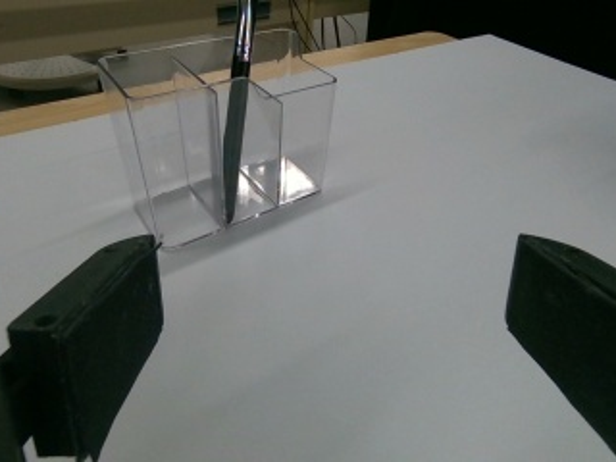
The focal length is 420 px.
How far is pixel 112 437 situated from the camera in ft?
0.560

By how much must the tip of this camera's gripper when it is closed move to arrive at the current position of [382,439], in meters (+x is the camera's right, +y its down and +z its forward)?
(0.026, 0.084, 0.069)

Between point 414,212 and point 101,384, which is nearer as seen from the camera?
point 101,384

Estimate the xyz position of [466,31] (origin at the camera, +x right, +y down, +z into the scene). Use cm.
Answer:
(53.0, -66.7, 140.8)

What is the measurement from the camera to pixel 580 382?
0.078 m

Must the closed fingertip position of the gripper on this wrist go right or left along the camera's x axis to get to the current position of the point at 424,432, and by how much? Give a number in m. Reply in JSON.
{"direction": "right", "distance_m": 0.045}

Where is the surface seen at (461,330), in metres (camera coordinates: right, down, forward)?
(0.083, 0.054, 0.229)

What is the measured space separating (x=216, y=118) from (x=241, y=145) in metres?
0.025

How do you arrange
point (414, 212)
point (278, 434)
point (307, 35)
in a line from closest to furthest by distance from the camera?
point (278, 434)
point (414, 212)
point (307, 35)

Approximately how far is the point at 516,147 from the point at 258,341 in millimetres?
310

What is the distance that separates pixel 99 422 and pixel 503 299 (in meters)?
0.234

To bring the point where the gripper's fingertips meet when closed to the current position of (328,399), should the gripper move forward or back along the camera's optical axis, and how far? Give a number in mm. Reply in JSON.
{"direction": "forward", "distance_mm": 80}

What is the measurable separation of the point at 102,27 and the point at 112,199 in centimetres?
121.3

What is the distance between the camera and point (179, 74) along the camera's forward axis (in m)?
0.238

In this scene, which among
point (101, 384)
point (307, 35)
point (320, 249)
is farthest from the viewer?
point (307, 35)

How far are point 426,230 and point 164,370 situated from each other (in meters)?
0.189

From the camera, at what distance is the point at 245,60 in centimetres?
25.4

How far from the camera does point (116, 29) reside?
4.114ft

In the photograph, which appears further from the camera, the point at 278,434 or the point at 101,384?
the point at 278,434

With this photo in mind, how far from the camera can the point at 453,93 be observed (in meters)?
0.472

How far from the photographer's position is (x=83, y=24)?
118.9cm

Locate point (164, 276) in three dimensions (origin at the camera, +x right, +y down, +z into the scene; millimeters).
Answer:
(-84, 26, 239)

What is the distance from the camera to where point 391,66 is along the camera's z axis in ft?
1.702

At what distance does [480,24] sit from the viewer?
136.0 centimetres

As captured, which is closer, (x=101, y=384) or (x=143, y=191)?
(x=101, y=384)

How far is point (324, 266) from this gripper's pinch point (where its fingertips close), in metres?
0.145

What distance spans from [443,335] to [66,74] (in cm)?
179.9
